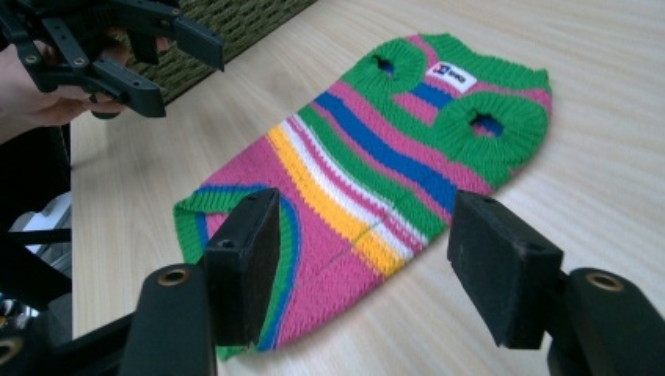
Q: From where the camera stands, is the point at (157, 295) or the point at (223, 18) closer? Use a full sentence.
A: Looking at the point at (157, 295) and the point at (223, 18), the camera sits closer to the point at (157, 295).
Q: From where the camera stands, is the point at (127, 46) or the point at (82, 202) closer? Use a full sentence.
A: Looking at the point at (127, 46) and the point at (82, 202), the camera sits closer to the point at (127, 46).
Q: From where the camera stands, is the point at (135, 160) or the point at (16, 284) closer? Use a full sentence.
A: Looking at the point at (135, 160) and the point at (16, 284), the camera sits closer to the point at (135, 160).
